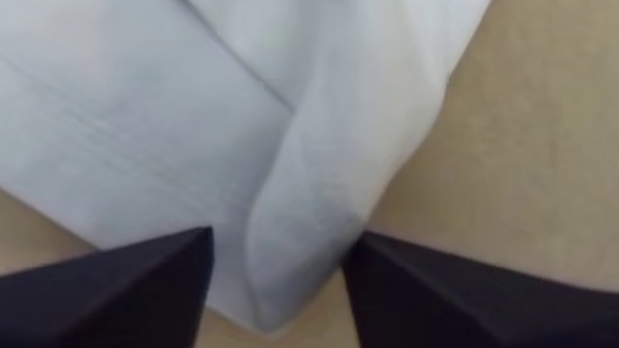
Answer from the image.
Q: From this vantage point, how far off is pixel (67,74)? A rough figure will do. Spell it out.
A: one hundred eight millimetres
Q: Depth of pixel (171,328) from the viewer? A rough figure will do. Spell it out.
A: eighty-two millimetres
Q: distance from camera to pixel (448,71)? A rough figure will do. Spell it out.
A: one hundred thirty-seven millimetres
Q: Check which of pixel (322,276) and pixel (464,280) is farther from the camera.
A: pixel (322,276)
